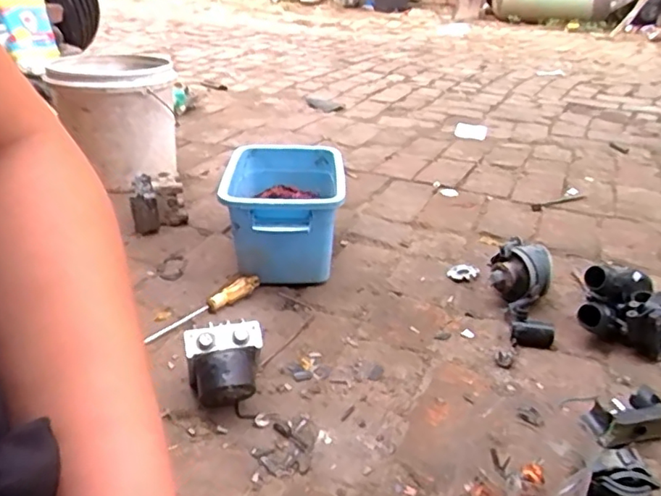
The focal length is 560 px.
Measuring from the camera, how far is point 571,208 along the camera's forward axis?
1.23m

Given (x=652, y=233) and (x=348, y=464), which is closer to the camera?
(x=348, y=464)

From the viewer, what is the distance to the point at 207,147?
158.4 centimetres

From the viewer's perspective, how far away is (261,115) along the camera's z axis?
200.5 centimetres

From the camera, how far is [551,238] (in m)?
1.09

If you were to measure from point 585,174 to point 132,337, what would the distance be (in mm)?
1393

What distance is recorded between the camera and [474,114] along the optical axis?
2.06m

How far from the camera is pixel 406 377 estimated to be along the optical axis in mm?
740

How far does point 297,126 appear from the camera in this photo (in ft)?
6.11

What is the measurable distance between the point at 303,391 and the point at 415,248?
0.44 m

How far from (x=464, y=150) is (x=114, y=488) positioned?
1.56 meters

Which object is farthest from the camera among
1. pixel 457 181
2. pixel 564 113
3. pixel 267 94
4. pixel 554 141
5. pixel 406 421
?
pixel 267 94

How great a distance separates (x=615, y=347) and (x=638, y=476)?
11.53 inches

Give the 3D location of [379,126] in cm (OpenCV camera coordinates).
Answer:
(16.5, -41.0, 187.9)

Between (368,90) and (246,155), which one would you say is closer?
(246,155)

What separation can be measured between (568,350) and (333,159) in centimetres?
53.7

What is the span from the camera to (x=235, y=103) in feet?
7.01

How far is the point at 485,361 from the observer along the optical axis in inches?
30.11

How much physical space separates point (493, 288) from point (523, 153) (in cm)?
83.8

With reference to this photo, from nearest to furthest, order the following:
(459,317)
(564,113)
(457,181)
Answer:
(459,317), (457,181), (564,113)

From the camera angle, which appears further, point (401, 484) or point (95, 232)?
point (401, 484)

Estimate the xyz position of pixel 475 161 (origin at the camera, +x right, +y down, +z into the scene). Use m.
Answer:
(0.399, -0.238, 1.527)

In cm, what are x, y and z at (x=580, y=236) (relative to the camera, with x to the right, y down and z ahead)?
(49.9, -2.3, 110.0)
